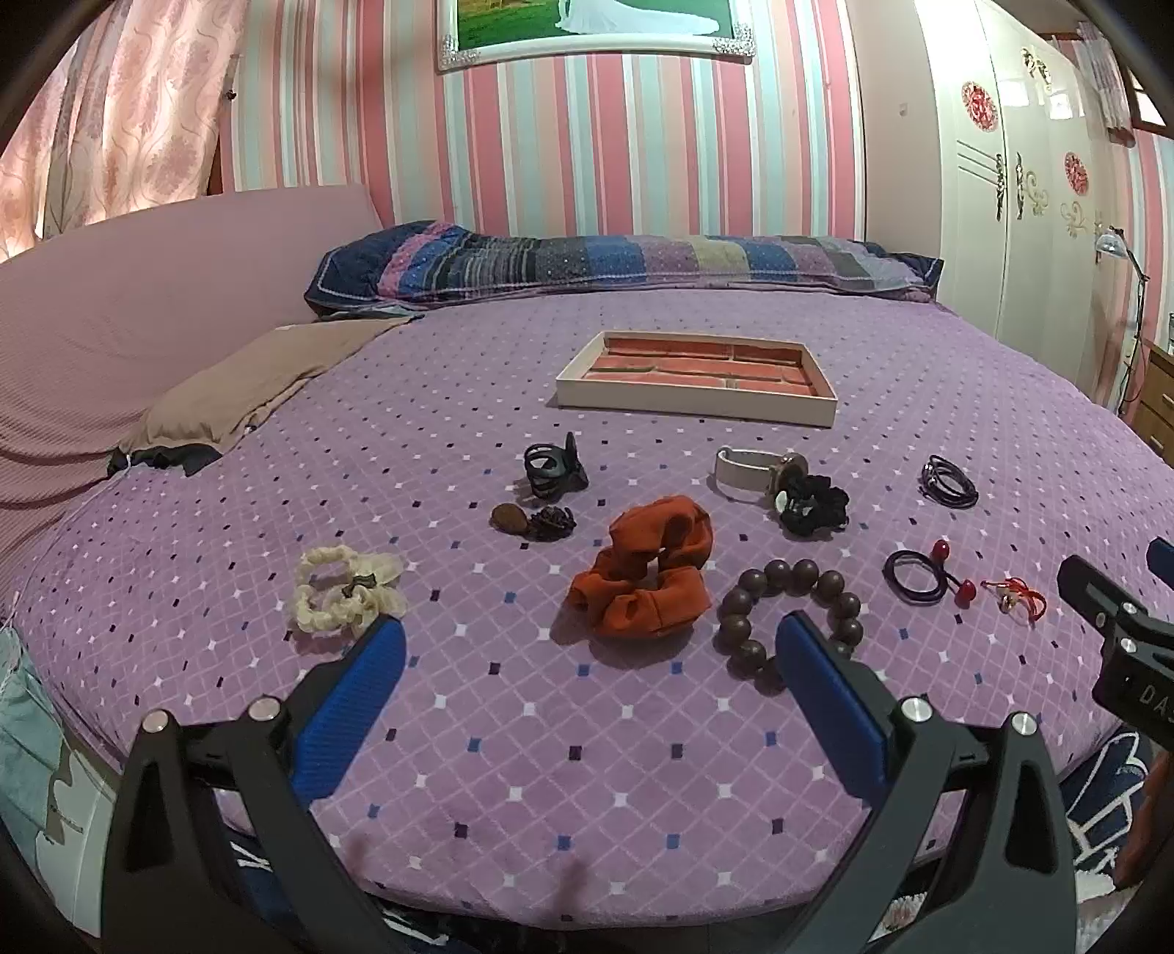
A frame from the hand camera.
Which has the shorter real-world length, the black scrunchie at (817, 505) or the orange scrunchie at (670, 531)?
[A] the orange scrunchie
[B] the black scrunchie
B
Which way must the black scrunchie at (817, 505) move to reach the cream scrunchie at (356, 610), left or right?
[A] left
[B] right
A
Seen from the wrist camera, is moving the cream scrunchie at (356, 610) toward the orange scrunchie at (670, 531) a move to the right or to the left?
[A] right
[B] left
A
